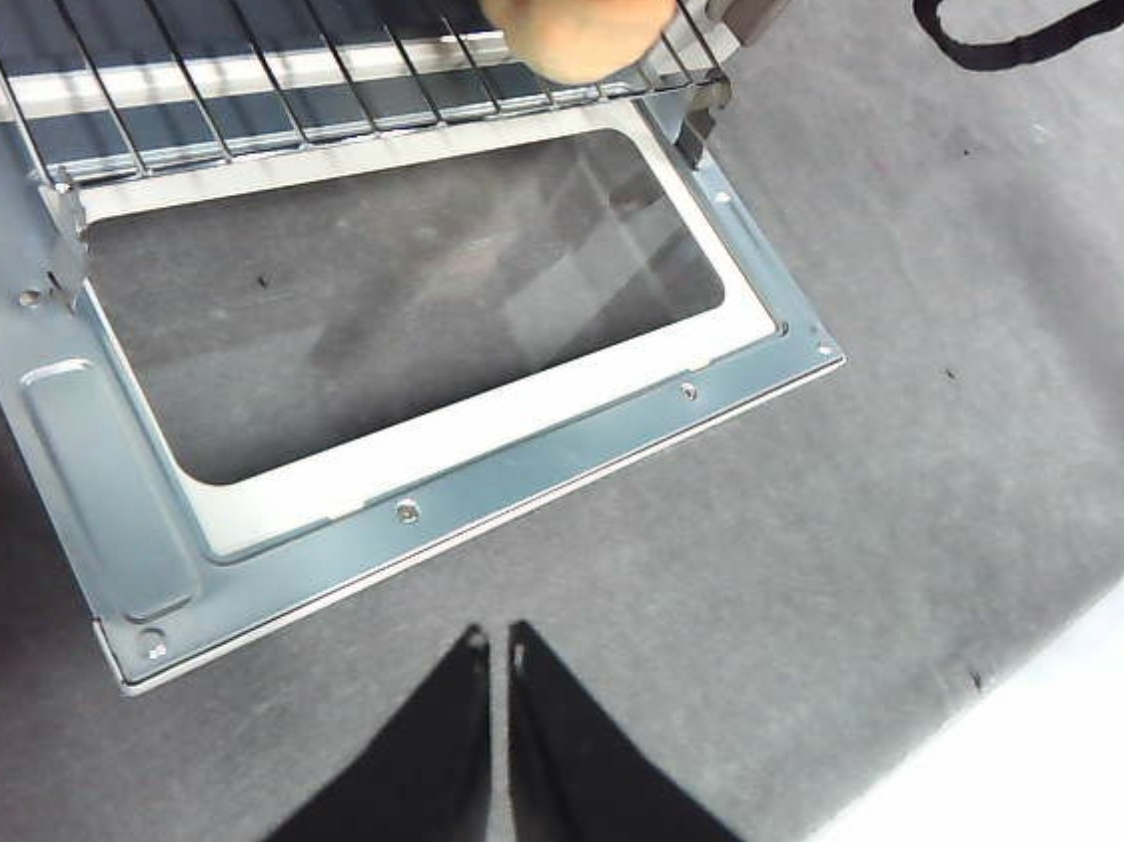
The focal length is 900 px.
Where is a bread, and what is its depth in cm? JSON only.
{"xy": [579, 14], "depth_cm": 27.9}
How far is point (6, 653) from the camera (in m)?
0.24
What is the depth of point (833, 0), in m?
0.58
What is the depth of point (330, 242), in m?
0.34
